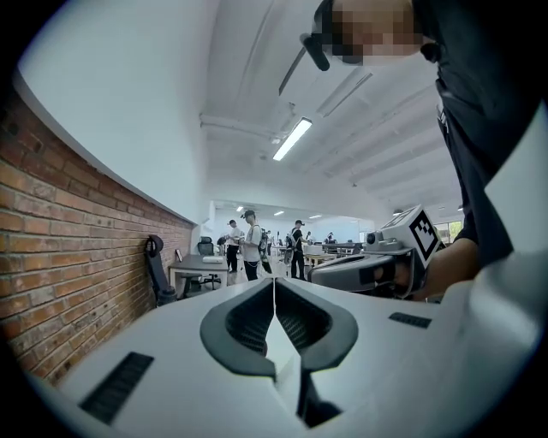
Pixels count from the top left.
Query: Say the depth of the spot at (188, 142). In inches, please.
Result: The camera is 51.3 inches from the spot at (188, 142).
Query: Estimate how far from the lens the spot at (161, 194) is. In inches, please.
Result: I'd say 35.1 inches.
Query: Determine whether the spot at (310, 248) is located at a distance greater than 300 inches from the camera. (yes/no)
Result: No.
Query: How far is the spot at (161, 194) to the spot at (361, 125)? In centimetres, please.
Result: Somewhere around 341.5 centimetres.
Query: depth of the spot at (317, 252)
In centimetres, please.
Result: Roughly 329.0 centimetres.
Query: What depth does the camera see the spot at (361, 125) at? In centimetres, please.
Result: Roughly 200.7 centimetres from the viewpoint.
